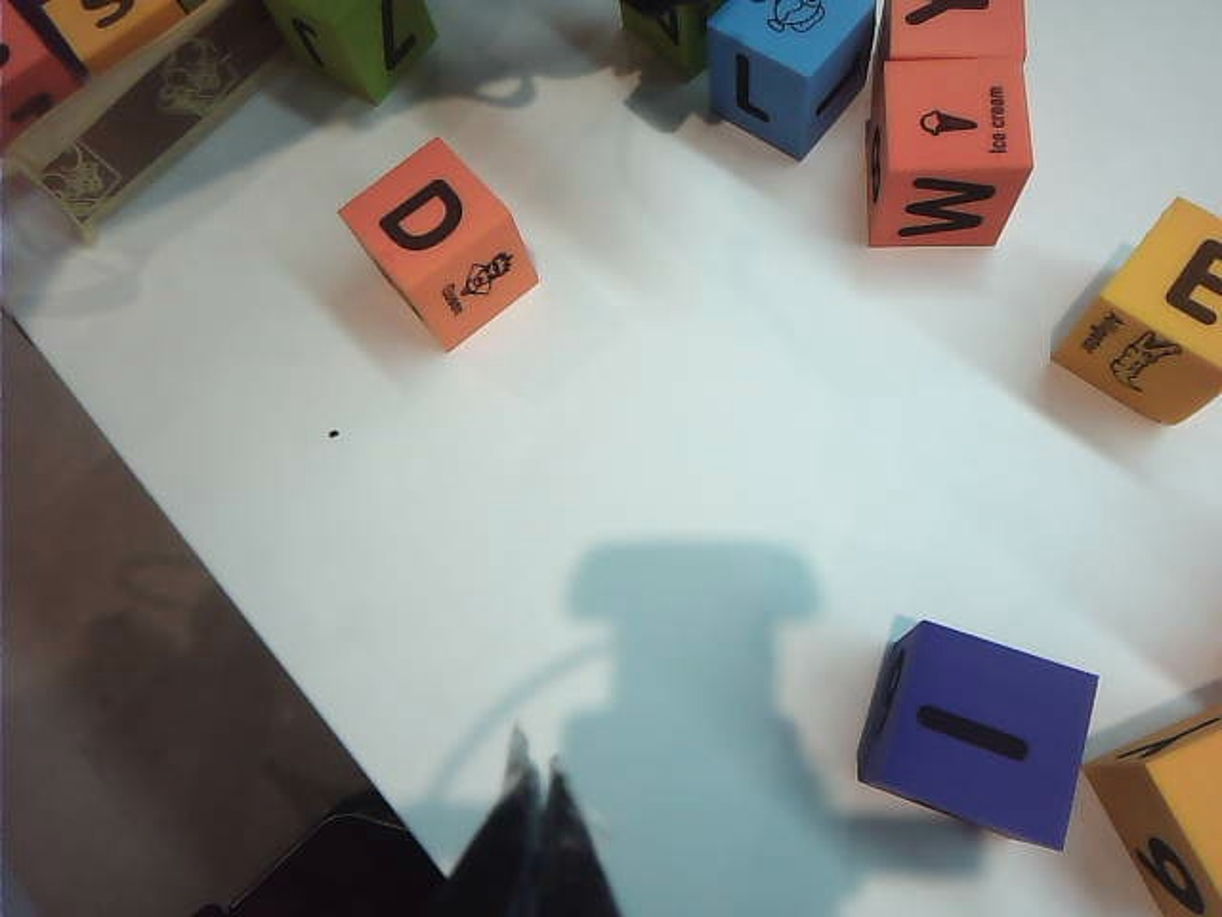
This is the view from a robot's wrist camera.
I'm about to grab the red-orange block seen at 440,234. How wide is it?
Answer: 6.7 cm
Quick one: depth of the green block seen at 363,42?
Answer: 39.6 cm
